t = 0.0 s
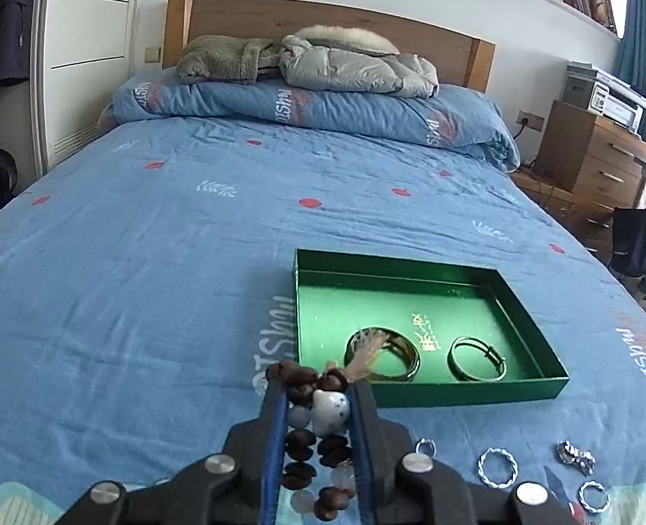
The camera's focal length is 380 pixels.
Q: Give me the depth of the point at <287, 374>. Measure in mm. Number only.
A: 113
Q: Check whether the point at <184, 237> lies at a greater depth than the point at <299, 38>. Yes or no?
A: No.
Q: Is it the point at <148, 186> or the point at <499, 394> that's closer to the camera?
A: point at <499, 394>
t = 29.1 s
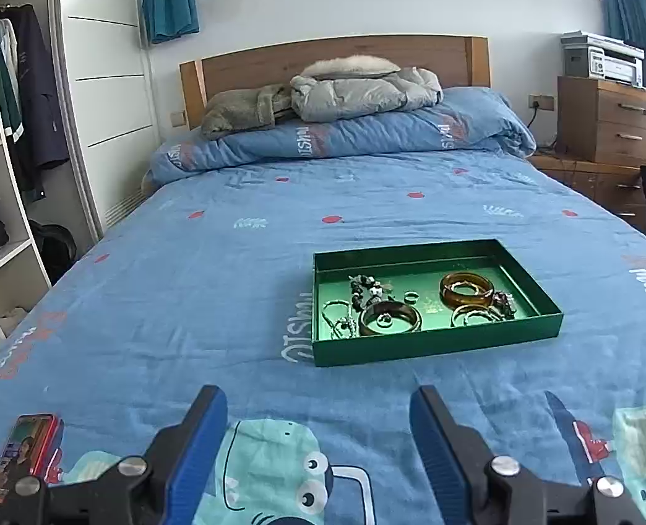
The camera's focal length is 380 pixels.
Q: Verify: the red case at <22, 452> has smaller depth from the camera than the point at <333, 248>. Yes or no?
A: Yes.
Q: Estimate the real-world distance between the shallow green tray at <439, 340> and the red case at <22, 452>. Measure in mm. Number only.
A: 510
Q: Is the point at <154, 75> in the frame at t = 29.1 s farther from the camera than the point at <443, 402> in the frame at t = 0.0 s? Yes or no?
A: Yes.
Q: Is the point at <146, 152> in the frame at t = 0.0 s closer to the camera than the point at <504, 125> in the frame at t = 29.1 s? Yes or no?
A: Yes.
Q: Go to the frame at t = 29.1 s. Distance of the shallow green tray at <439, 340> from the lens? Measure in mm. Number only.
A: 389
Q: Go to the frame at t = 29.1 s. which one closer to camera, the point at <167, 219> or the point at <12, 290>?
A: point at <167, 219>
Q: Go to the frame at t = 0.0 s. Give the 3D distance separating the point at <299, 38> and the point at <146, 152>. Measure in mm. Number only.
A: 779
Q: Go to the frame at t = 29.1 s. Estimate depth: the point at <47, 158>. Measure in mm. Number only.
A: 1093
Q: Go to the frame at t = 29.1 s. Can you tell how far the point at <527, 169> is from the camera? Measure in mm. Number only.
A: 1162
